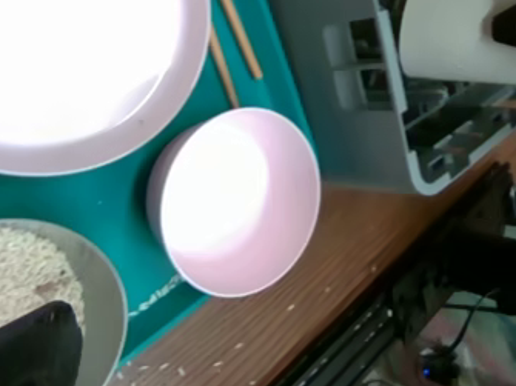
i need the depth for the small white cup near (450, 49)
Use inches. -> The depth is 12.4 inches.
From the wrist camera, does the pink bowl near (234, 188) show up left or right of the gripper? -> Confirmed: left.
Figure out whether the small white cup near (450, 49) lies left or right of the hand. -> right
How far should I advance the hand so its fingertips are level with the pink bowl, in inches? -> Something like 9.3 inches.
